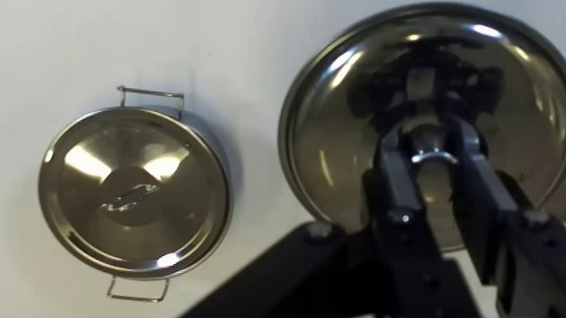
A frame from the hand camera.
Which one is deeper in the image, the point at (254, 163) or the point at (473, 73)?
the point at (254, 163)
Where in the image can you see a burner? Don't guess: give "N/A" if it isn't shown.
N/A
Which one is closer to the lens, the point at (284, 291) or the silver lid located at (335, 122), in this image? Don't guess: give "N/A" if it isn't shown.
the point at (284, 291)
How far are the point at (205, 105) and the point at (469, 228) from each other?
8.6 inches
